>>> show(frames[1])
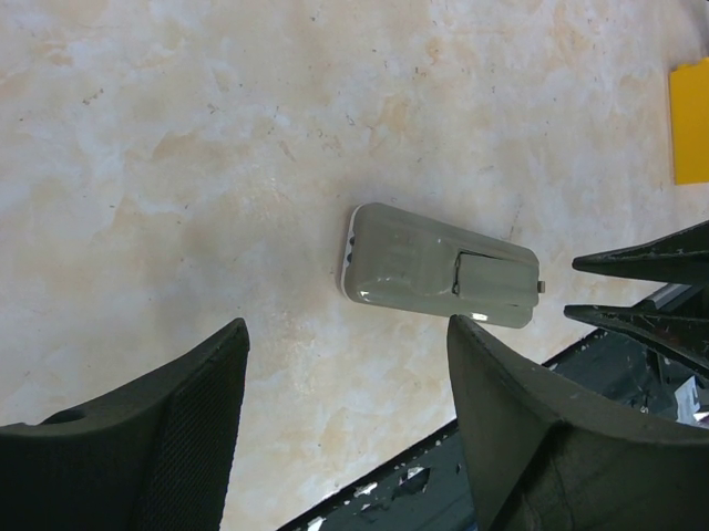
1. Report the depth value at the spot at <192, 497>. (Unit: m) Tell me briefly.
It's 0.09 metres away.
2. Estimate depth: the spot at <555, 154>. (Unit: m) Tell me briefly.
It's roughly 0.33 metres from the lens.
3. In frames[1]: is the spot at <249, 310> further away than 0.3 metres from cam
No
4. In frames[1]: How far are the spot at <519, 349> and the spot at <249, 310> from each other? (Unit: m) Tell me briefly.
Estimated: 0.19 metres.
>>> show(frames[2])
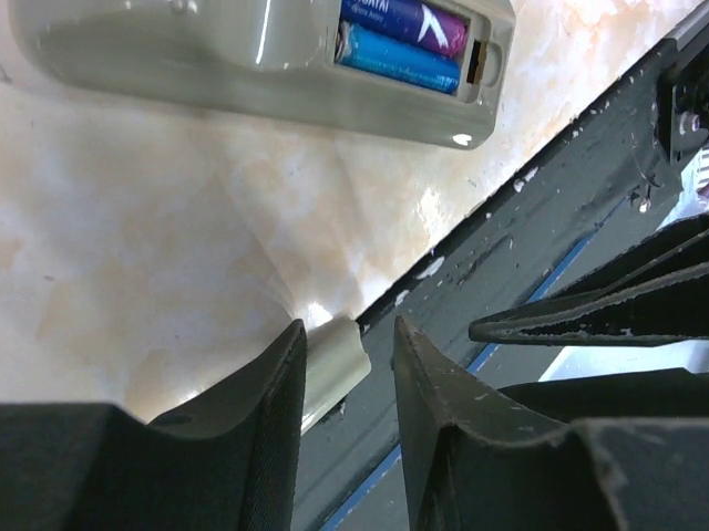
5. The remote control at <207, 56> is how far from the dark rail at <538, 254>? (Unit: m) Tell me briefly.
roughly 0.19 metres
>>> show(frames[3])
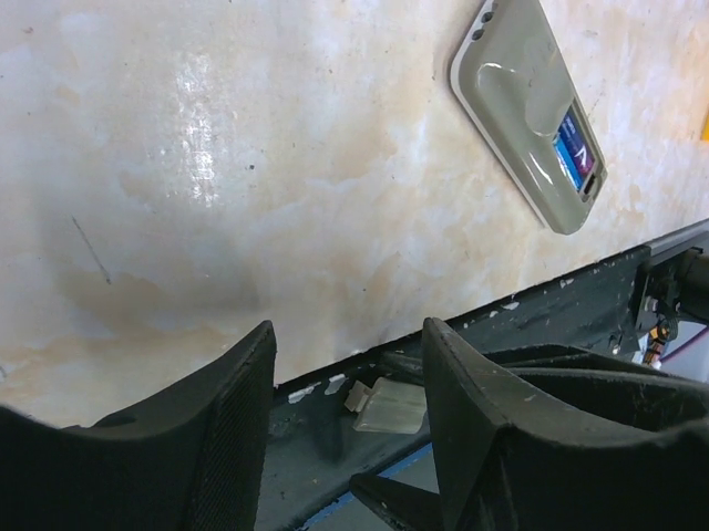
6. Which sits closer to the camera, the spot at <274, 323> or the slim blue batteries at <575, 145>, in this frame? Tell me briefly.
That's the spot at <274, 323>.
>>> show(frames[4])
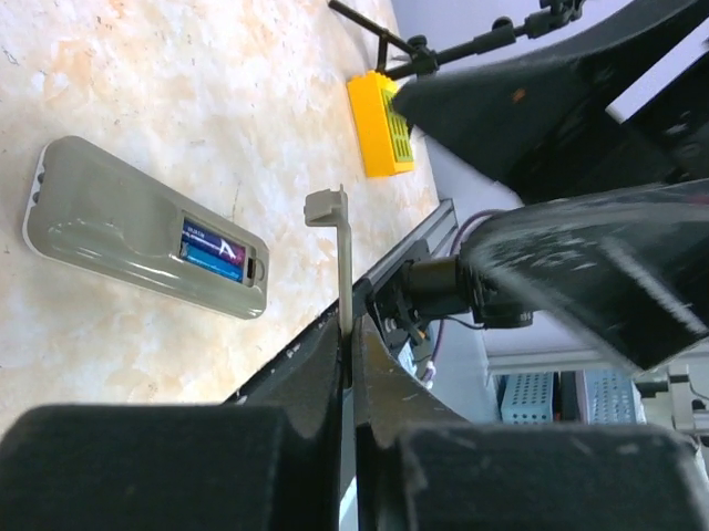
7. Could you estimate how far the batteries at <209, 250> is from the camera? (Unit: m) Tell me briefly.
Close to 0.24 metres.
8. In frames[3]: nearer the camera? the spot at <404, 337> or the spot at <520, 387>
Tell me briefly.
The spot at <520, 387> is closer to the camera.
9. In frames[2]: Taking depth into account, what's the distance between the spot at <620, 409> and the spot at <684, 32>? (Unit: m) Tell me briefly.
0.24 metres or so.
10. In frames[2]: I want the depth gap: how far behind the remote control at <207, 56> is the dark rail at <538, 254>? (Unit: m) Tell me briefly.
Depth difference is 0.14 metres.
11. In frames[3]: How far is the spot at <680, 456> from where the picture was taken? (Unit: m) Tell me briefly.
0.04 metres from the camera.
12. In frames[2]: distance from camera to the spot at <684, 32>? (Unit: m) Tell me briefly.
Estimated at 0.27 metres.
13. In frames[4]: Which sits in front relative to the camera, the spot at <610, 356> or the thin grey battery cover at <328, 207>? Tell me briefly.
Looks like the thin grey battery cover at <328, 207>.
